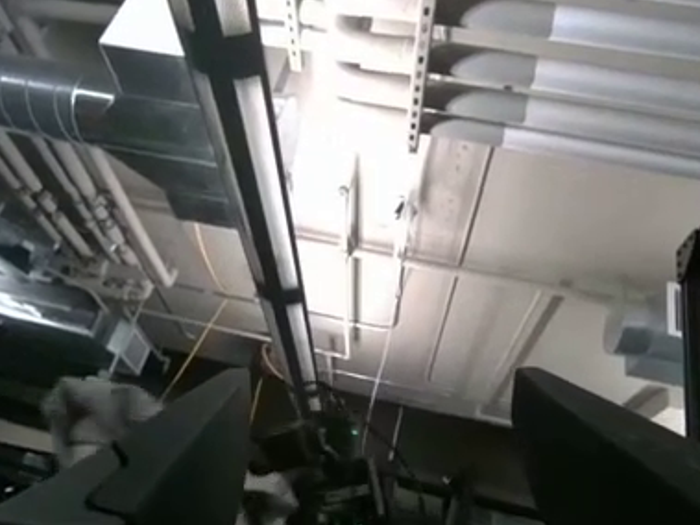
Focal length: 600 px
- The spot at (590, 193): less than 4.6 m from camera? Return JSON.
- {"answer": true}
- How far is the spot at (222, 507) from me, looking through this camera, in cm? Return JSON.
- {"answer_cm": 8.4}
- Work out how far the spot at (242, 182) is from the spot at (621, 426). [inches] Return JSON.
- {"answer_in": 78.4}
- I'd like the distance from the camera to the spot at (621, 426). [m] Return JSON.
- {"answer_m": 0.080}
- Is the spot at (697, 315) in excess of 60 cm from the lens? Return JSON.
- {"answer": true}
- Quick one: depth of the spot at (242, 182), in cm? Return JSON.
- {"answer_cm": 201.0}
